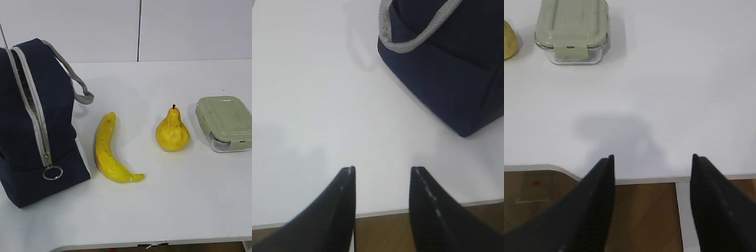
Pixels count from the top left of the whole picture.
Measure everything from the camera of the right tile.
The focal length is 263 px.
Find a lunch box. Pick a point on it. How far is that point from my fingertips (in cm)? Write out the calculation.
Where the fingertips would meet: pixel (652, 174), depth ≈ 12.1 cm
Lunch box: pixel (572, 29), depth ≈ 38.6 cm
Forward = object depth - fingertip depth = 38.6 - 12.1 = 26.5 cm
Right of the fingertips ≈ -11.9 cm
Down from the fingertips ≈ -15.5 cm
Distance = √(forward² + right² + down²) = √(26.5² + (-11.9)² + (-15.5)²) = 32.9 cm
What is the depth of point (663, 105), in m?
0.395
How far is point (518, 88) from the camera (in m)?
0.388
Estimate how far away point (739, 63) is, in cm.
46.5
